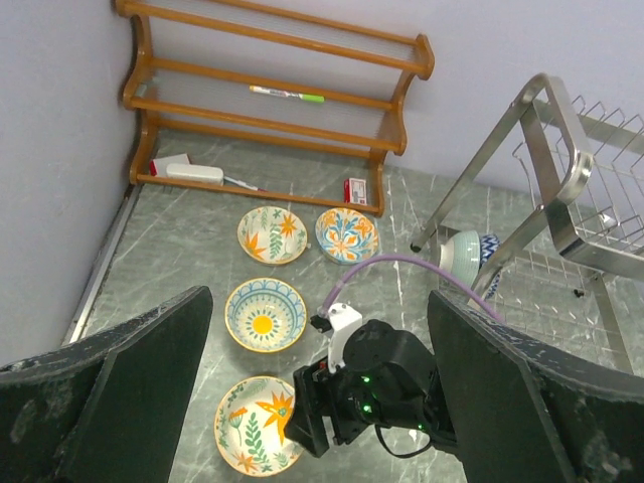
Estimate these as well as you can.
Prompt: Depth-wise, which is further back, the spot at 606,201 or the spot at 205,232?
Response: The spot at 606,201, by depth.

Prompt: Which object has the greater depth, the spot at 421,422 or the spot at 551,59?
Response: My answer is the spot at 551,59.

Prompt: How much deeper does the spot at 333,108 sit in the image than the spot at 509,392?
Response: The spot at 333,108 is 72.6 centimeters farther back.

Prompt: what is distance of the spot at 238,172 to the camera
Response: 81.7 centimeters or so.

